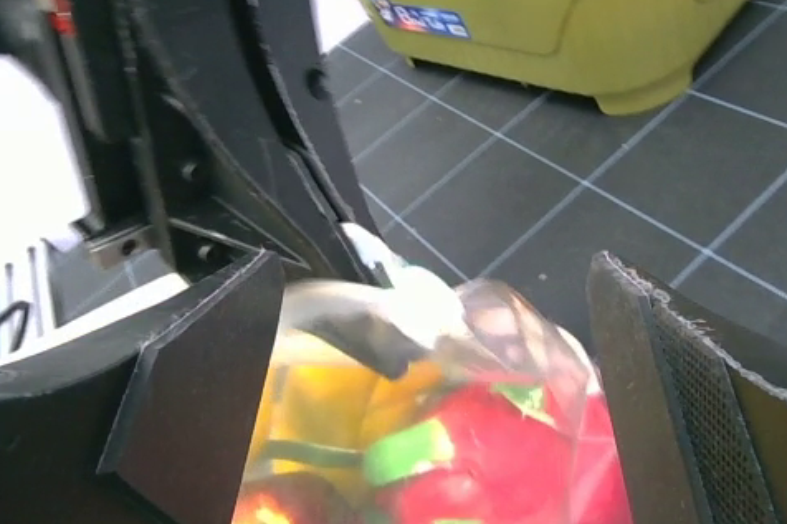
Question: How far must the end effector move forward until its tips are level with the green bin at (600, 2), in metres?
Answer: Roughly 0.273 m.

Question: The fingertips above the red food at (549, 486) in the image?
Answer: Yes.

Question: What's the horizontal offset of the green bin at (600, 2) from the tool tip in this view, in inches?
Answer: Roughly 4.0 in to the right.

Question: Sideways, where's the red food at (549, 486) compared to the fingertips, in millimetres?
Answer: It comes to 41 mm to the right.

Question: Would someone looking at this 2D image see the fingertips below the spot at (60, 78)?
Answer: Yes.

